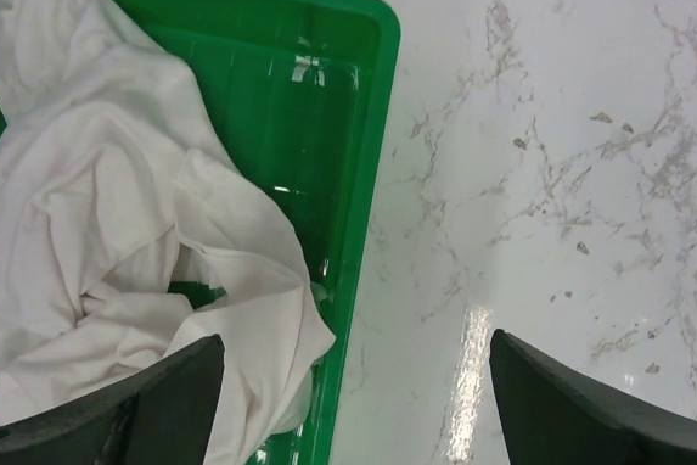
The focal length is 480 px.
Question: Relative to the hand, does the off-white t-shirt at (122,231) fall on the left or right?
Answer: Left, judging by the image.

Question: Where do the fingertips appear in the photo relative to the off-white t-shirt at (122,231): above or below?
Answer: The fingertips appear below the off-white t-shirt at (122,231) in the photo.

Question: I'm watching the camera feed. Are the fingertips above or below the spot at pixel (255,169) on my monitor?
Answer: In the image, the fingertips are below the spot at pixel (255,169).

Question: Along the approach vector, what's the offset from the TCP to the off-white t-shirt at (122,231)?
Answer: Roughly 102 mm.

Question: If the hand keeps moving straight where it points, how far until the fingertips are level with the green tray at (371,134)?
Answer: Roughly 145 mm ahead of the tips.

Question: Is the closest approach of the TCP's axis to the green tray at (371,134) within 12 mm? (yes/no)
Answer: no

